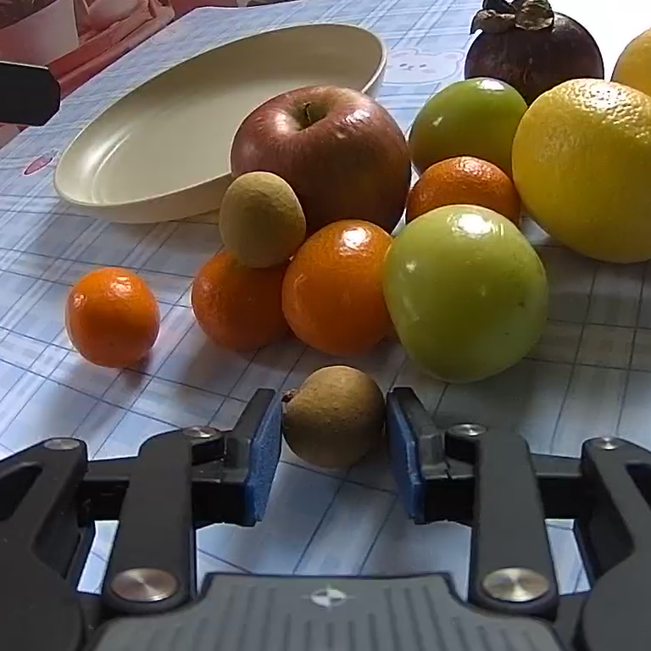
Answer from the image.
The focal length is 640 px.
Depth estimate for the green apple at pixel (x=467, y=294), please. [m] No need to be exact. 0.15 m
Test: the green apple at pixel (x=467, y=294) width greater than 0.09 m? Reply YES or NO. NO
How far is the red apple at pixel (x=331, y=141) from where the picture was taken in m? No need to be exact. 0.21 m
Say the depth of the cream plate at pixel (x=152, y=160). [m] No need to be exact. 0.36 m
